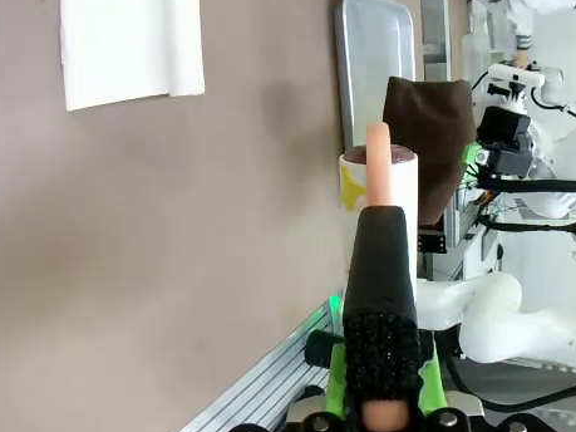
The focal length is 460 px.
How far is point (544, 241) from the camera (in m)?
3.50
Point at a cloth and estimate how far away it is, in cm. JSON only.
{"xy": [428, 116], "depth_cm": 46.9}
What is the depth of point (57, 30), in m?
0.28
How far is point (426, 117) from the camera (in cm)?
47.0
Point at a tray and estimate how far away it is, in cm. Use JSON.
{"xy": [373, 24], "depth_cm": 75.4}
